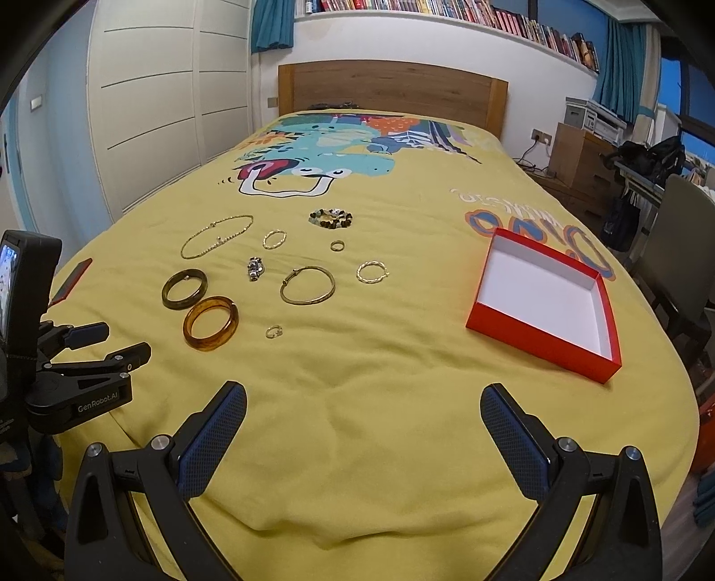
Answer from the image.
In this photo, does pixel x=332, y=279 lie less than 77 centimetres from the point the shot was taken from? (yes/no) Yes.
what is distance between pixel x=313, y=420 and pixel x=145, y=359 155 millimetres.
